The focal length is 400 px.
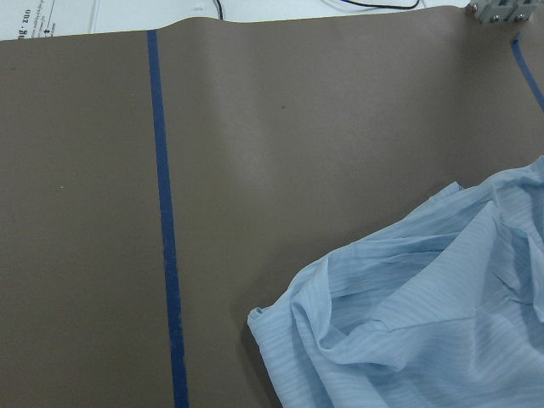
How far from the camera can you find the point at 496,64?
0.434m

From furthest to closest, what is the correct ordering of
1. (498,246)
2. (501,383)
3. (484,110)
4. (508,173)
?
(484,110) → (508,173) → (498,246) → (501,383)

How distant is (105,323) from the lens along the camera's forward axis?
295 mm

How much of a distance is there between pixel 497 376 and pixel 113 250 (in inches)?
12.26

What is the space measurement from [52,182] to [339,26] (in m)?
0.332

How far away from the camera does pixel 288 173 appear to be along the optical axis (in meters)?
0.358

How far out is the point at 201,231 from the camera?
330 millimetres

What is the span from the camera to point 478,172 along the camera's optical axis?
37.5 centimetres

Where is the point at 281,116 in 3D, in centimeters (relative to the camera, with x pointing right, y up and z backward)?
(0.9, 8.8, -38.4)

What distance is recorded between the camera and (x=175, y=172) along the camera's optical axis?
35.1 cm

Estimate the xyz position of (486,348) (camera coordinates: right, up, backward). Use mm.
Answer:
(164, -110, -303)

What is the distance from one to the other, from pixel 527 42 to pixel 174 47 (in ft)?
1.300

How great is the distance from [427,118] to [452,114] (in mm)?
29

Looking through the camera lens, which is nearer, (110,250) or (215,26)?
(110,250)

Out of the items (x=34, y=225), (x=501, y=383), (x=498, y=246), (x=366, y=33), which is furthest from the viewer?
(x=366, y=33)

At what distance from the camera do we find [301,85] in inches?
15.78

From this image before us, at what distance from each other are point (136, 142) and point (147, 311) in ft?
0.501

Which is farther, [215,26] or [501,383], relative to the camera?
[215,26]

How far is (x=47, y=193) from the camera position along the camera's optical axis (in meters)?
0.333

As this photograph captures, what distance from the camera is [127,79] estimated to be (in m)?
0.387

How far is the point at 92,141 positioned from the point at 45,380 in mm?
198

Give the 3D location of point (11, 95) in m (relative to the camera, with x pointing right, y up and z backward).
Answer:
(-0.245, 0.104, -0.369)

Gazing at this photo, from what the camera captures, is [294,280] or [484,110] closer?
[294,280]
